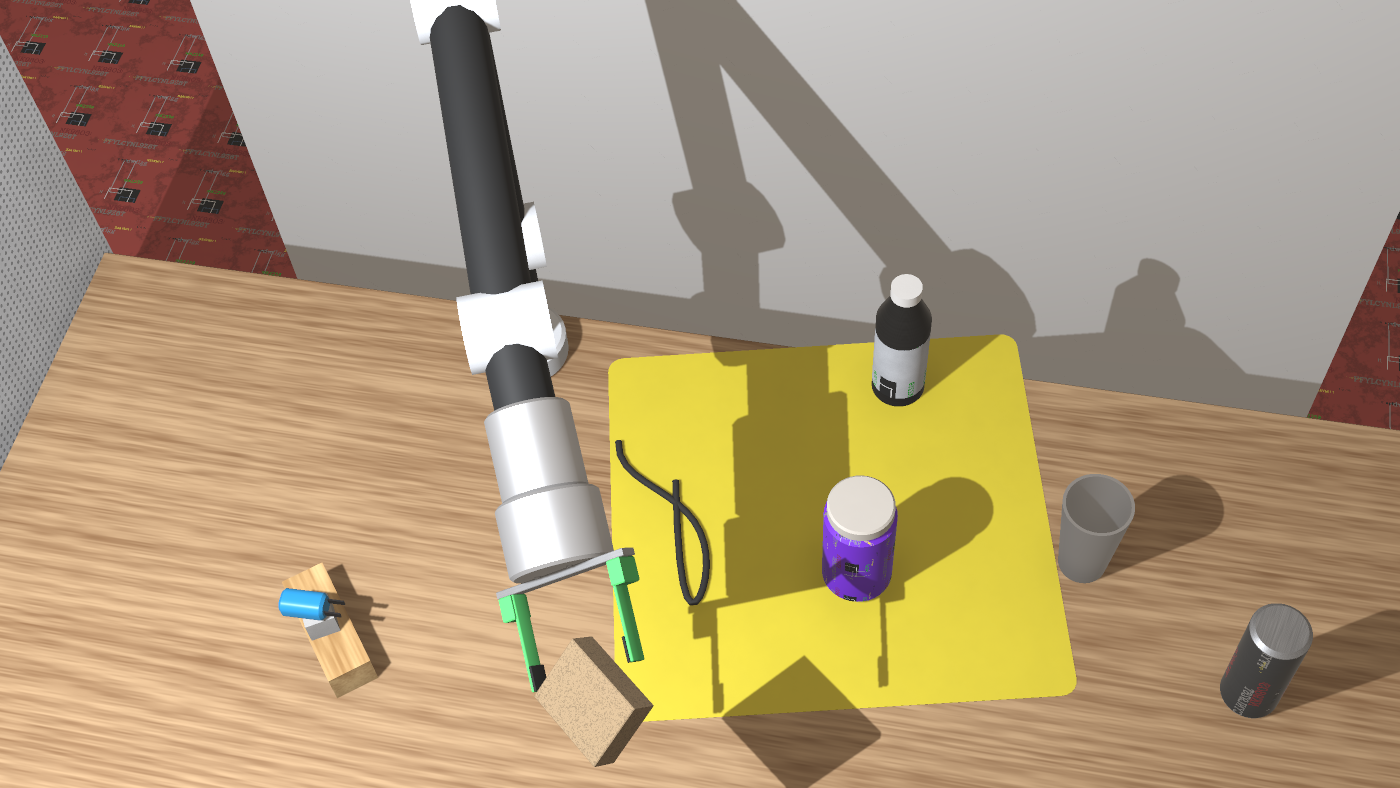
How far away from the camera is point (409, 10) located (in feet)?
6.792

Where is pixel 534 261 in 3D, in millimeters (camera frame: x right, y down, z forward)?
(-158, -127, 1695)

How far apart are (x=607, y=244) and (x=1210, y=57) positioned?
0.842m

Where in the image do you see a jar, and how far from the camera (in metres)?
[859, 538], 1.587 metres

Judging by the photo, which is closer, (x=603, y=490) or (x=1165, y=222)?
(x=603, y=490)

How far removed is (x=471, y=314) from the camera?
1403 mm

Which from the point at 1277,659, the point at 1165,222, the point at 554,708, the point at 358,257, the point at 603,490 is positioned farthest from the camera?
the point at 358,257

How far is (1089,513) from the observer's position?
167.5 centimetres

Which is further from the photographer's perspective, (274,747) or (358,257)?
(358,257)

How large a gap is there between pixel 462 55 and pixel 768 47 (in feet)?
1.968

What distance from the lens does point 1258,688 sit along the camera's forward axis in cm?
155.6

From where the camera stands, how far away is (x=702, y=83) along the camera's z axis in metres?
2.076

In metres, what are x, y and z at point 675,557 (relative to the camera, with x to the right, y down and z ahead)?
(-0.024, 0.159, 1.727)

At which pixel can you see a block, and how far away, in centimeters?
[339, 646], 164.8 centimeters

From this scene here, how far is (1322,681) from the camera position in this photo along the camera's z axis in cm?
162.8

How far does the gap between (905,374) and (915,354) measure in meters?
0.033

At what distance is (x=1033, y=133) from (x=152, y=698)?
44.67 inches

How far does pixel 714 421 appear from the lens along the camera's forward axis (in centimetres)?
181.1

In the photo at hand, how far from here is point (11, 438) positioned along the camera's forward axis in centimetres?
182.9
